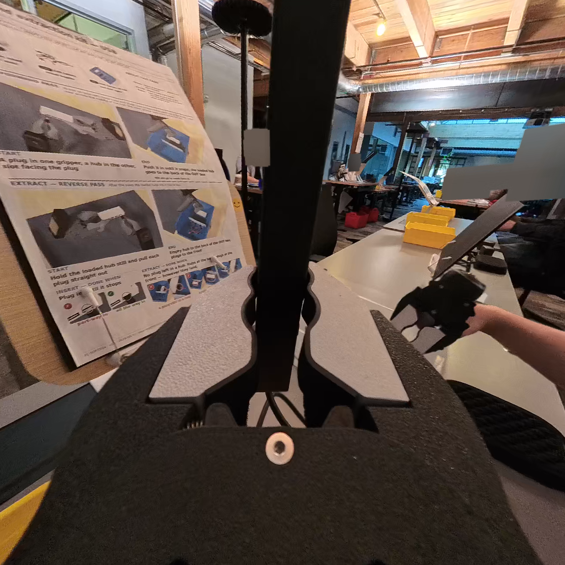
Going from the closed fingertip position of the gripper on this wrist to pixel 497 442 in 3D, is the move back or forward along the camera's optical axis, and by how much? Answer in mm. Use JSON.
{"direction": "forward", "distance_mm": 214}

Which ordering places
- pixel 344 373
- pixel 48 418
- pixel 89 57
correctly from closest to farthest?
pixel 344 373
pixel 89 57
pixel 48 418

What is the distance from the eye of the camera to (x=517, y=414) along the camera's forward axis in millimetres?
404

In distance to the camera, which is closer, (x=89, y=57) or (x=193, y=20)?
(x=89, y=57)

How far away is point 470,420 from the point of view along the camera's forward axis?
0.193 feet

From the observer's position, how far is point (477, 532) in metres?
0.040

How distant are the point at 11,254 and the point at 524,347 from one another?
688 millimetres

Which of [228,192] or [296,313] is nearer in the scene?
[296,313]

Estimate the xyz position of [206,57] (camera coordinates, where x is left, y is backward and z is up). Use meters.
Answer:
(1.374, -4.282, 4.064)

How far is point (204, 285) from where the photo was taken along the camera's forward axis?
15.22 inches

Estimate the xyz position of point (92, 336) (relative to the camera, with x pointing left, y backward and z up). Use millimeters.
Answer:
(219, -273, -62)

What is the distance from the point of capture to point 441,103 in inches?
192.28

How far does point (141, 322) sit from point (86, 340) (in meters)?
0.058

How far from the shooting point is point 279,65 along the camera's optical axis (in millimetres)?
72

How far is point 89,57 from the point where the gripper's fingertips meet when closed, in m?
0.437

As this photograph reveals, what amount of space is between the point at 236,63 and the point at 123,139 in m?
6.168

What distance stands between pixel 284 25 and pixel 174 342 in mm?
100

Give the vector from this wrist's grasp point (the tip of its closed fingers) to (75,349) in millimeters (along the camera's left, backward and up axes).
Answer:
(227, -116, -82)

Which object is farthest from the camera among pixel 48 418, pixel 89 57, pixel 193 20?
pixel 193 20

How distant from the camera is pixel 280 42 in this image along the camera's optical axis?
6.9cm

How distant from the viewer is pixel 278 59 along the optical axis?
0.071 m

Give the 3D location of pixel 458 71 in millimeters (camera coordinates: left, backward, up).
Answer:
(-3133, -4224, 3757)

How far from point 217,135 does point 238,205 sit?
17.939 ft

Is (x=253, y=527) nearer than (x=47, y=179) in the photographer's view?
Yes

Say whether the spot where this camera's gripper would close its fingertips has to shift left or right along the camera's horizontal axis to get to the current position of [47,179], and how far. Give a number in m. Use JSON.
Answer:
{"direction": "left", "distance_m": 0.246}

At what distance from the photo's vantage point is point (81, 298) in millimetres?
269

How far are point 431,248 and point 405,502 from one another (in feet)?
5.701
